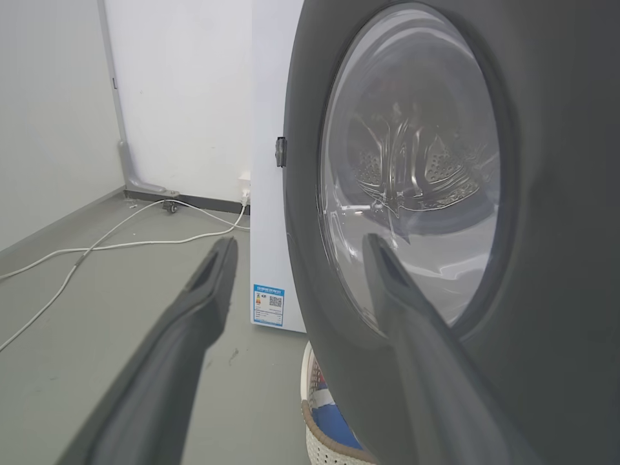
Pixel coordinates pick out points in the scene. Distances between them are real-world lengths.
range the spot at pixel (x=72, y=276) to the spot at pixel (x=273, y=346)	62.2 centimetres
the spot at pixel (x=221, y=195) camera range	125.7 centimetres
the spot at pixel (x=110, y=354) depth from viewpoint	67.9 centimetres
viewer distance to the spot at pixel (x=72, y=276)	88.5 centimetres
